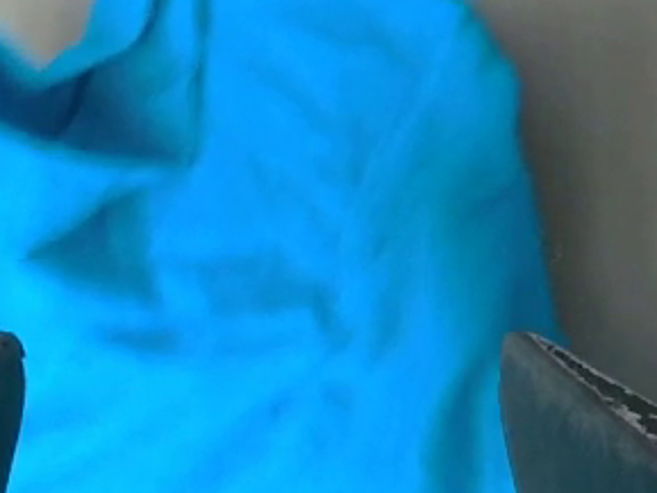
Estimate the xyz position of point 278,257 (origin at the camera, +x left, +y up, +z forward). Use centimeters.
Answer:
(1.3, -0.3, 22.8)

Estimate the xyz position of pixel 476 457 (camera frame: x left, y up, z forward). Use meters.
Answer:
(-0.031, -0.045, 0.193)

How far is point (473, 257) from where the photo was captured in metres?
0.196

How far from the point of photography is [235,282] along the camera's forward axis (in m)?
0.237

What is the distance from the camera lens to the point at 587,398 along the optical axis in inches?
4.46

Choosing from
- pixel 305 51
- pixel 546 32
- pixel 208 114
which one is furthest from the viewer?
pixel 208 114

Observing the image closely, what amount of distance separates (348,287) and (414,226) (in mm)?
23

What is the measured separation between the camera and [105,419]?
10.54 inches

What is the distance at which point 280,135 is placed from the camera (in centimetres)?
22.5

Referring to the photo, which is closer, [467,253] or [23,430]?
[467,253]

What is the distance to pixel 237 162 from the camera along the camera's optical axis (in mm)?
234

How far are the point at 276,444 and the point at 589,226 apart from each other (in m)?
0.097

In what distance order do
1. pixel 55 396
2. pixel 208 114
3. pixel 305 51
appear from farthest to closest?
pixel 55 396 → pixel 208 114 → pixel 305 51

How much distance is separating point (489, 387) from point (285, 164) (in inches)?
2.97

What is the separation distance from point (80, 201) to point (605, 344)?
142mm

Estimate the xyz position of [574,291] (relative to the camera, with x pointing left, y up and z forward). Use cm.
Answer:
(-5.2, -1.0, 19.1)

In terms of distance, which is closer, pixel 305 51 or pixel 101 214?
pixel 305 51

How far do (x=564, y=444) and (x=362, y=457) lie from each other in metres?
0.099

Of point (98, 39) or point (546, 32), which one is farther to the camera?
point (98, 39)

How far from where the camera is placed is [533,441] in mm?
134

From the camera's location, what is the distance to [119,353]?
0.262m

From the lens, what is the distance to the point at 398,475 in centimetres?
20.5

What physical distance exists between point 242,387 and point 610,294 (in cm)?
9.9
